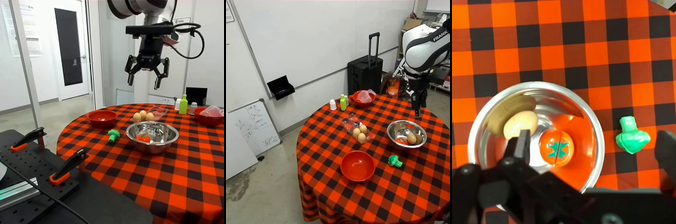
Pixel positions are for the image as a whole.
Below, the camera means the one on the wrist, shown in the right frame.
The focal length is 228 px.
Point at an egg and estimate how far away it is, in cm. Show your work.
Location: (521, 122)
Edges: (503, 129), (538, 121)
Size in pixels = sqrt((538 - 503)^2 + (129 - 121)^2) = 36 px
Real size: about 6.2 cm
Distance from the camera = focal length * real size / size in pixels = 228 * 6.2 / 36 = 39.3 cm
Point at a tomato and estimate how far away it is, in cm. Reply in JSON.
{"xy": [556, 149], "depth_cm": 37.5}
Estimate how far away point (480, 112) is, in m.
0.337
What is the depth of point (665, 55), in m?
0.430
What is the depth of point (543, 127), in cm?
41.3
